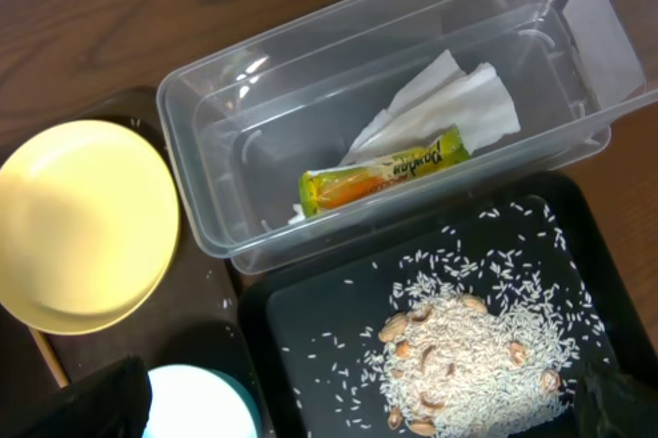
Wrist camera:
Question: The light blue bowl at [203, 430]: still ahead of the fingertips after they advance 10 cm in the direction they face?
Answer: Yes.

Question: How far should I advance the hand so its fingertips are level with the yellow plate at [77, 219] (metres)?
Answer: 0.285 m.

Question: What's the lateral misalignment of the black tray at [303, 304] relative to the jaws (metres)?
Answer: Left: 0.046 m.

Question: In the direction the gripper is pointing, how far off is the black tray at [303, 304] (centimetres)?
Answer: 22.8 cm.

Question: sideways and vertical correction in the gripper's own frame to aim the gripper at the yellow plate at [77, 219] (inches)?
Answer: Left: 10.0 in; down: 2.9 in.

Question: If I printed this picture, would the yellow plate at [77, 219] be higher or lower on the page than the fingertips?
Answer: Higher.

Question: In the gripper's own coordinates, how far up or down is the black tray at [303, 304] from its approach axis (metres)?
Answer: Down: 0.126 m.

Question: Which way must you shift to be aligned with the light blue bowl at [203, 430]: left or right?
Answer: Left.

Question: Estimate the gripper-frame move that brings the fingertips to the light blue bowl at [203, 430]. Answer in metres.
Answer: Left: 0.127 m; down: 0.217 m; forward: 0.181 m.

